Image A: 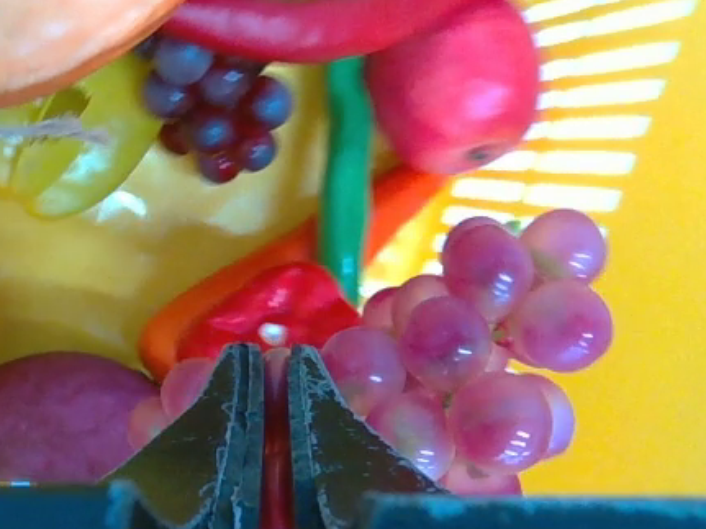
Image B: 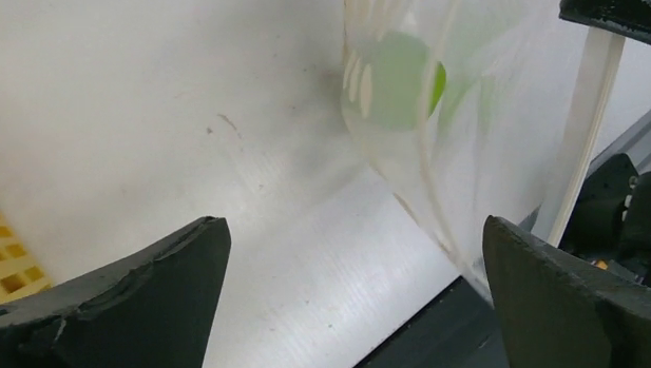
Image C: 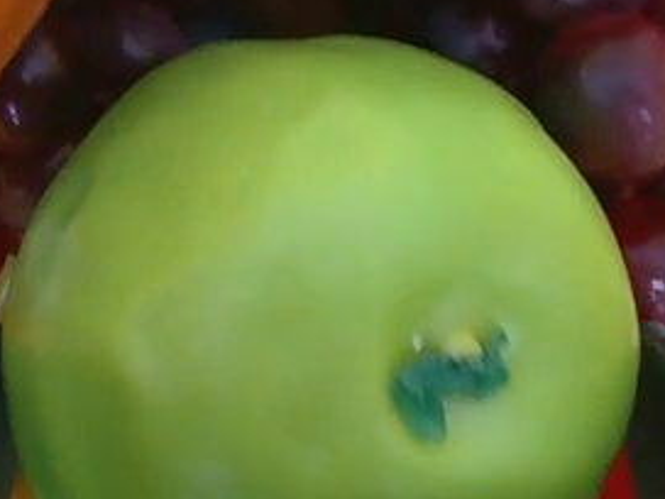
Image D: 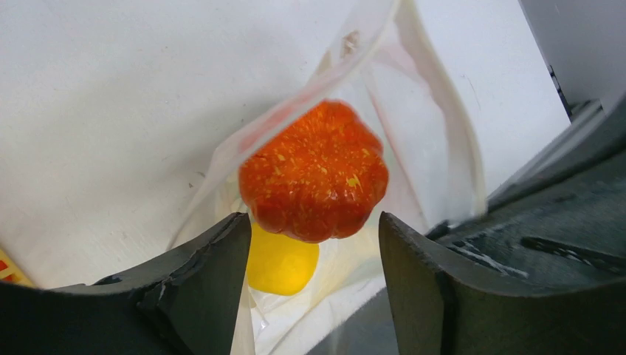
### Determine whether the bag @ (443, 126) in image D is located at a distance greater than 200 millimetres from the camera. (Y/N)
Y.

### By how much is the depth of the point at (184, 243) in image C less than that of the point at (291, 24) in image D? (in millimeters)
232 millimetres.

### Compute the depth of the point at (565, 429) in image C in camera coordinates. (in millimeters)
Around 115 millimetres.

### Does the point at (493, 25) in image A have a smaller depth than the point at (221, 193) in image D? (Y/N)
Y.

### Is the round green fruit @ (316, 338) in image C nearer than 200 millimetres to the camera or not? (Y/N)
Y.

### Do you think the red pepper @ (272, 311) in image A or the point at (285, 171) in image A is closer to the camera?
The red pepper @ (272, 311) in image A.

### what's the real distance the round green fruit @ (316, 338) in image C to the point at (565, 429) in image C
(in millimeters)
Around 30 millimetres.

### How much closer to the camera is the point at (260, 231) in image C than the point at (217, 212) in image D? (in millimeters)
222 millimetres.

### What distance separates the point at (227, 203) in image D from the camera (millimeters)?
Around 330 millimetres.

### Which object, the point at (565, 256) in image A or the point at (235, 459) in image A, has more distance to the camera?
The point at (565, 256) in image A.

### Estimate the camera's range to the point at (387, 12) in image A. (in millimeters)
Around 252 millimetres.

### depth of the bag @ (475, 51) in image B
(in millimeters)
Around 435 millimetres.

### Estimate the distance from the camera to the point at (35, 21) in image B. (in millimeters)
Around 344 millimetres.

